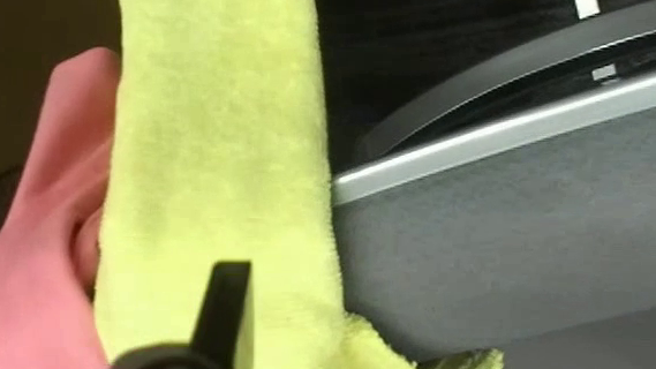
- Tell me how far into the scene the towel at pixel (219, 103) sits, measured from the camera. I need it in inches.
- 9.6 inches.
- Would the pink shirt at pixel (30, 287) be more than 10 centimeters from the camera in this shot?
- Yes.
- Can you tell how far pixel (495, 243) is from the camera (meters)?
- 0.231 meters.
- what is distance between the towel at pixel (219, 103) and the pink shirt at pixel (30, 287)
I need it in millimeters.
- 88 millimeters.
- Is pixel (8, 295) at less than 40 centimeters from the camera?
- Yes.
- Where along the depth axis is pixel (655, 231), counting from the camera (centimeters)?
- 22.1 centimeters.
